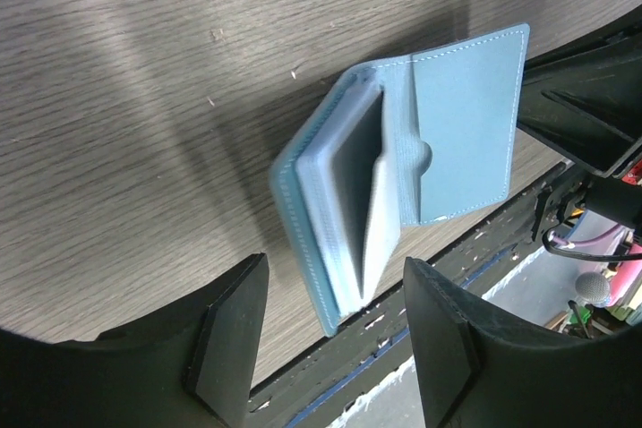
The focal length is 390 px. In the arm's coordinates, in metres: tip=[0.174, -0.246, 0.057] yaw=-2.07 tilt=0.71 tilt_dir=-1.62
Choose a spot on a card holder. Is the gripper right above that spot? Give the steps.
Card holder: pixel (392, 163)
Spot straight below the gripper: (318, 250)
Offset right in the image ≈ 0.057 m
Offset up in the image ≈ 0.014 m
Image right, in the arm's axes = (cos(yaw), sin(yaw)) = (cos(-2.07), sin(-2.07)) = (-0.479, -0.878)
Image up, in the arm's axes = (-sin(yaw), cos(yaw)) = (0.878, -0.479)
Move = offset right × image right + offset up × image up = 0.057 × (-0.479, -0.878) + 0.014 × (0.878, -0.479) = (-0.015, -0.057) m
Target = tip + move = (0.174, -0.246) + (-0.015, -0.057) = (0.159, -0.303) m
Length of the move = √((-0.015)² + (-0.057)²) = 0.059 m
Lined up (within 0.02 m)? 0.059 ≥ 0.02, so no
